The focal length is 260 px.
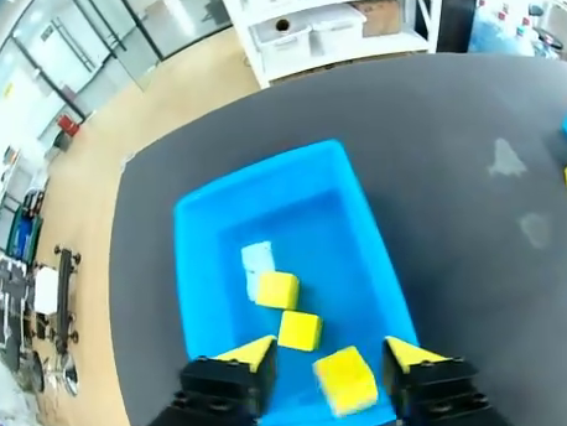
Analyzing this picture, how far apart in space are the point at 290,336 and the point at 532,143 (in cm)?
40.5

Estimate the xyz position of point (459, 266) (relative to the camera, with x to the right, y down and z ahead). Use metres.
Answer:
(0.171, 0.050, 0.208)

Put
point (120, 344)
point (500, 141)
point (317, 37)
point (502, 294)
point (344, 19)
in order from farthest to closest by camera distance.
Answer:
point (317, 37)
point (344, 19)
point (120, 344)
point (500, 141)
point (502, 294)

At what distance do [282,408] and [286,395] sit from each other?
1.4 cm

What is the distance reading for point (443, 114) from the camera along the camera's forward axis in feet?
0.95

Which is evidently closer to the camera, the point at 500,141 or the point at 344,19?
the point at 500,141

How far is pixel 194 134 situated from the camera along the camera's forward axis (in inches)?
16.02

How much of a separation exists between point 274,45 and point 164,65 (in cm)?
207.5

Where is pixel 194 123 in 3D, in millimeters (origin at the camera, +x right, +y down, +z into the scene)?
(-159, -158, 422)

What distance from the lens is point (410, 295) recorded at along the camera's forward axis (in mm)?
213

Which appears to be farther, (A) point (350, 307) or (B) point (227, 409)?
(A) point (350, 307)

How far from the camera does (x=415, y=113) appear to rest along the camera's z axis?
0.997 feet

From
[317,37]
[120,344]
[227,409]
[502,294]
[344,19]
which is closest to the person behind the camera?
[227,409]

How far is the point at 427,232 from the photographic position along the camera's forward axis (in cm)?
23.3

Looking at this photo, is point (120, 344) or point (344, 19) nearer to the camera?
point (120, 344)

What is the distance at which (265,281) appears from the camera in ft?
0.74

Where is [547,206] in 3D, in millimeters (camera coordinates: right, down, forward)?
(316, -21, 194)

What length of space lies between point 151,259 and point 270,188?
0.661ft

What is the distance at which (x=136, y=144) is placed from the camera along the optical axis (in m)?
1.85

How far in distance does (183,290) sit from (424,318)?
218mm

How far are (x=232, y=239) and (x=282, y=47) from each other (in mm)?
1370

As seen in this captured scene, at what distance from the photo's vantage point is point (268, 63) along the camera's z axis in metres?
1.38

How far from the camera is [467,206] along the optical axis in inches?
9.08
